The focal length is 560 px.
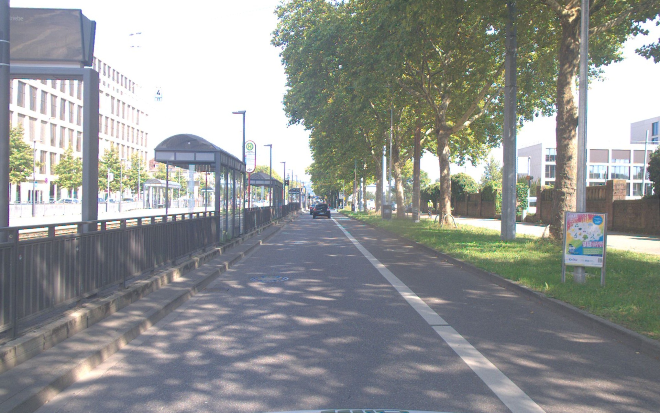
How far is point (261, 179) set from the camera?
36.1m

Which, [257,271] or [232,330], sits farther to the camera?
[257,271]

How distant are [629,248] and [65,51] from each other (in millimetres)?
16163

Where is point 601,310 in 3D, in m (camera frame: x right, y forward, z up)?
(3.46, 7.23, -1.33)

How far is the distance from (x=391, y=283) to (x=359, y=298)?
177 cm

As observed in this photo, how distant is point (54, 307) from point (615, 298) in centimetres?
728

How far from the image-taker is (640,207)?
26.6 meters

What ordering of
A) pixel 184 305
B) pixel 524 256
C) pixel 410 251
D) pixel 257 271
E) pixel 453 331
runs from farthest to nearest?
pixel 410 251 > pixel 524 256 > pixel 257 271 > pixel 184 305 > pixel 453 331

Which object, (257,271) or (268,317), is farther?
(257,271)

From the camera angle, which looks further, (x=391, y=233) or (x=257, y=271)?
(x=391, y=233)

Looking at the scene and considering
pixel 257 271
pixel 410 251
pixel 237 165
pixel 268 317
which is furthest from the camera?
pixel 237 165

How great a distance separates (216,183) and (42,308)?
10.2m

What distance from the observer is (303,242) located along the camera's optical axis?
21.7 metres

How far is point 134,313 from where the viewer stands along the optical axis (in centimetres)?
720

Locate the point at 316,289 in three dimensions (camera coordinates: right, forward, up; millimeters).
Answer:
(-334, 9905, -1470)

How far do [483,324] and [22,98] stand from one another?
244 feet

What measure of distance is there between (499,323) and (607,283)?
354cm

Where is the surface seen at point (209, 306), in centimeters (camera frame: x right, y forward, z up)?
(-191, 839, -149)

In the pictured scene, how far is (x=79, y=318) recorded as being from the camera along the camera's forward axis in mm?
6080

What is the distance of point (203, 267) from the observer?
12.2m

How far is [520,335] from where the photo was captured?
6499 millimetres

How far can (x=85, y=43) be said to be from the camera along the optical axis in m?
7.01

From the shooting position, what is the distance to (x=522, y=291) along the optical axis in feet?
30.4
